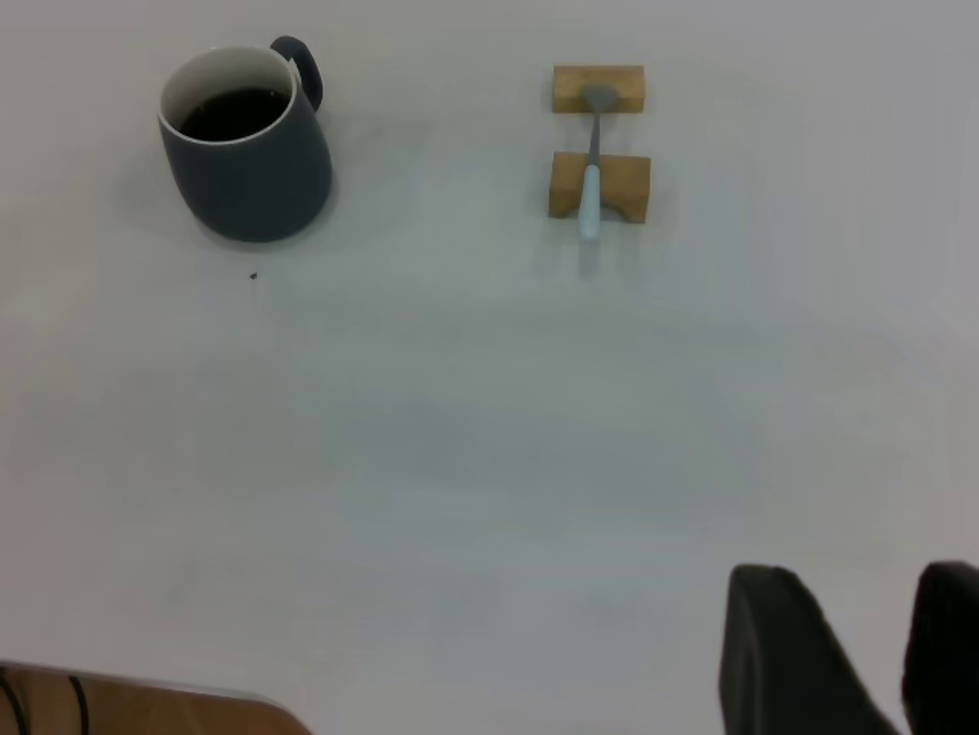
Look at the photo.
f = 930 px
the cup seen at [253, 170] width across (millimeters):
91
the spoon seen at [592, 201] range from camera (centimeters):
56.9
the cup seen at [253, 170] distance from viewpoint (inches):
21.3
